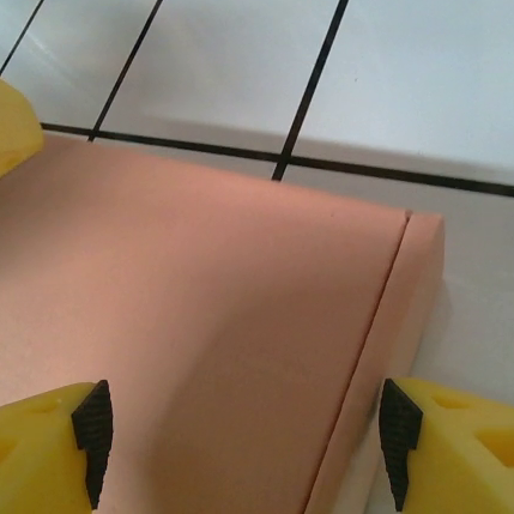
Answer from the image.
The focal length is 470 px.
Centering the tool tip on the box @ [188, 298] calls for a sideways translation of 1.3 cm to the left.
Looking down the gripper's axis, the fingertips are behind the box @ [188, 298] by 2.9 cm.
